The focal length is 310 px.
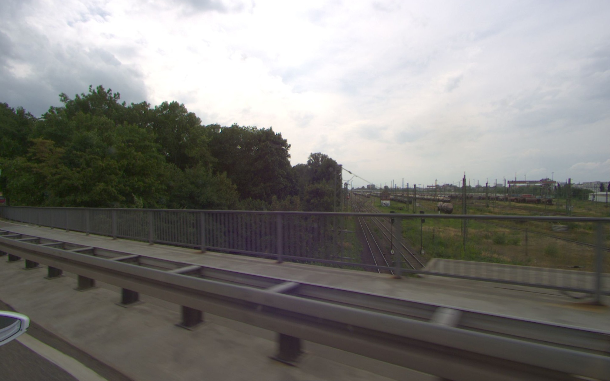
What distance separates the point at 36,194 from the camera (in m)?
25.2

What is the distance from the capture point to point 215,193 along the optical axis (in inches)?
1447

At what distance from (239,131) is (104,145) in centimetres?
3149

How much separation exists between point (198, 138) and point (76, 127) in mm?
18474

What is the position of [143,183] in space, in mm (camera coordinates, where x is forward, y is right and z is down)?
(26614, -13802, -1094)

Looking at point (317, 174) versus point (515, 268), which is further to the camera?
point (317, 174)

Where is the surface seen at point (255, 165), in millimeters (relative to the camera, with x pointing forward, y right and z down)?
(58020, -9264, -5476)

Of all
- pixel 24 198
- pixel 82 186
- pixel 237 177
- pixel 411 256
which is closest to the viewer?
pixel 82 186

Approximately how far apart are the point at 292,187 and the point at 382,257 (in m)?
27.7

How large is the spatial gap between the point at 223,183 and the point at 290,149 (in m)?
23.8

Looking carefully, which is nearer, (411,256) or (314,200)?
(314,200)

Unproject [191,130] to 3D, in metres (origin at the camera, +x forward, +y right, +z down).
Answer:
(47.44, -17.29, -9.72)

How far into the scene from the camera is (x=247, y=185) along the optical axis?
5544 centimetres

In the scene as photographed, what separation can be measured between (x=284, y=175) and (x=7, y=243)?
50326 millimetres

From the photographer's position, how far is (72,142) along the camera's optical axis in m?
27.7

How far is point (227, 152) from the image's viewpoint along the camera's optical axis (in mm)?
59617

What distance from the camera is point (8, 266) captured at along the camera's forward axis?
259 inches

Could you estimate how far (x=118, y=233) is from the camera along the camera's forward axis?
1004 cm

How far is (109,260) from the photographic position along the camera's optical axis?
4800 mm

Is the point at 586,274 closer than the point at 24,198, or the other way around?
the point at 24,198

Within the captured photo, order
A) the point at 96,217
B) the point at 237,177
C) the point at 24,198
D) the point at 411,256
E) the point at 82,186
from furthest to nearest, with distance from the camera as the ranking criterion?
the point at 237,177, the point at 411,256, the point at 24,198, the point at 82,186, the point at 96,217

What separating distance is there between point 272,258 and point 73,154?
19324mm

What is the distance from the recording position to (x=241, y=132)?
59.9 metres
